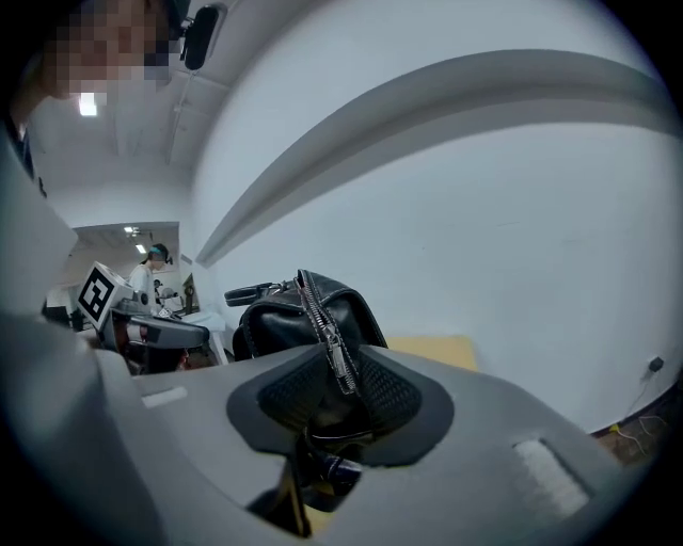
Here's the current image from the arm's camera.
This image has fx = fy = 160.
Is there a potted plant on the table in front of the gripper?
No, there is no potted plant there.
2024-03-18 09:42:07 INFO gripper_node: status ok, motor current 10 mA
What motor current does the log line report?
The log line reports a motor current of 10 mA.
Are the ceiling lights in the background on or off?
The ceiling lights are on.
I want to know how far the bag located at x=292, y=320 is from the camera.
I'd say 119 millimetres.
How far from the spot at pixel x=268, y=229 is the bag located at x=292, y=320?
That's roughly 891 millimetres.
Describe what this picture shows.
A wide-angle view past a grey gripper with dark ridged fingers shows a shiny black bag with a metal zipper in front of a white wall, with people in the room to the left.
